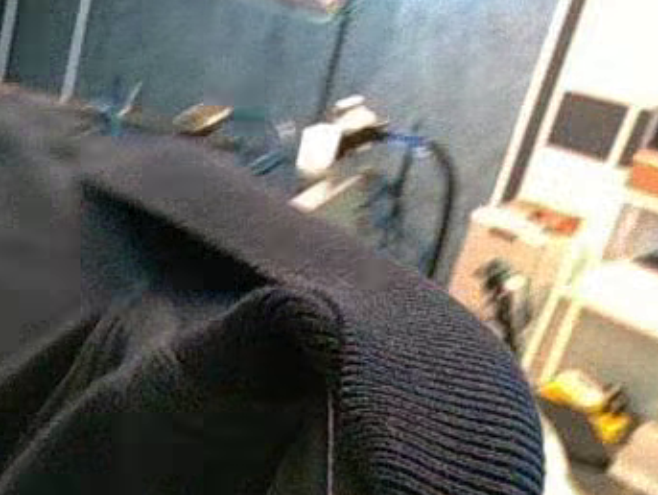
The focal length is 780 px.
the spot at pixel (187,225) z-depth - 13.7 centimetres.
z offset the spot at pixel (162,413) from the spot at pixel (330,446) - 2.4 centimetres.
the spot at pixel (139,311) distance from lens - 14.0 centimetres.
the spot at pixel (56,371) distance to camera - 14.0 centimetres.
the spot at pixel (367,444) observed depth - 7.0 centimetres.
